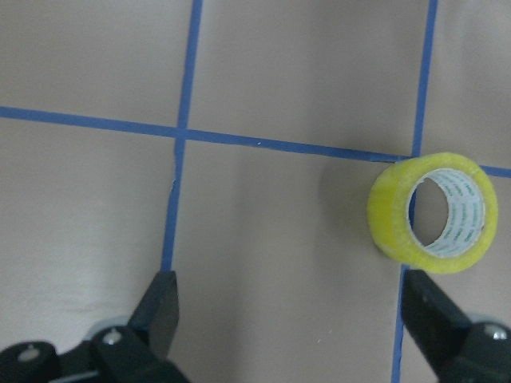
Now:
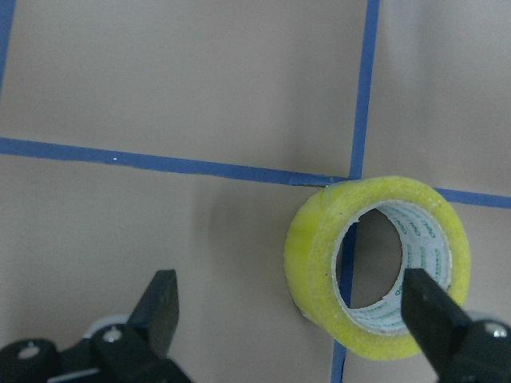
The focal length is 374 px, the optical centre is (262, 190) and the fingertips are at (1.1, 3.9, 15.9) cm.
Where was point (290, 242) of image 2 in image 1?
[371, 200]
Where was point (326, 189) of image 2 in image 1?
[395, 164]
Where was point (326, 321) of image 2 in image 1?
[401, 247]
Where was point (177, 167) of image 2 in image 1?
[297, 149]
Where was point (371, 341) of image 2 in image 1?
[431, 260]
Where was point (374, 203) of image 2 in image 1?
[433, 170]
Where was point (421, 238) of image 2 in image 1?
[463, 197]
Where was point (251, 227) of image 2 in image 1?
[345, 190]
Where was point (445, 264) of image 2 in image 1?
[480, 213]
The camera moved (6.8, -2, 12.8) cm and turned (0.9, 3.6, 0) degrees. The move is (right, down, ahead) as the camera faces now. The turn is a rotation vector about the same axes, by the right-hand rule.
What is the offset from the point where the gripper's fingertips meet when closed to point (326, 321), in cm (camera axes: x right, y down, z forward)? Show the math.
In image 1: (401, 247)
Lens distortion: small
Corrected for the turn = (401, 247) rotated by (-0.9, -3.6, 0) degrees = (375, 252)
Parallax in y = 252 - 321 = -69 px
Pixels from centre = 252 - 190 = 62 px
Depth = (focal length * move down - pixels from centre * move ahead) / parallax = (374 * (-2) - 62 * 12.8) / (-69) = (-748 - 793.6) / (-69) = -1541.6 / (-69) = 22.3 cm
Right of the camera = (x - centre x) * depth / focal length = (326 - 262) * 22.3 / 374 = 3.8 cm
Down from the camera = (y - centre y) * depth / focal length = (321 - 190) * 22.3 / 374 = 7.8 cm
Offset = (right, down, depth) - fingertips = (3.8, 7.8, 22.3) - (1.1, 3.9, 15.9) = (2.7, 3.9, 6.4) cm
Is that point where the fingertips would close? no
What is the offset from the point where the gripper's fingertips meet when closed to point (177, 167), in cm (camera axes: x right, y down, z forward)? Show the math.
In image 1: (297, 149)
Lens distortion: small
Corrected for the turn = (297, 149) rotated by (-0.9, -3.6, 0) degrees = (273, 155)
Parallax in x = 273 - 177 = 96 px
Pixels from centre = 273 - 262 = 11 px
Depth = (focal length * move right - pixels from centre * move ahead) / parallax = (374 * 6.8 - 11 * 12.8) / 96 = (2543.2 - 140.8) / 96 = 2402.4 / 96 = 25.0 cm
Right of the camera = (x - centre x) * depth / focal length = (177 - 262) * 25.0 / 374 = -5.7 cm
Down from the camera = (y - centre y) * depth / focal length = (167 - 190) * 25.0 / 374 = -1.5 cm
Offset = (right, down, depth) - fingertips = (-5.7, -1.5, 25.0) - (1.1, 3.9, 15.9) = (-6.8, -5.4, 9.1) cm
Is that point where the fingertips would close? no
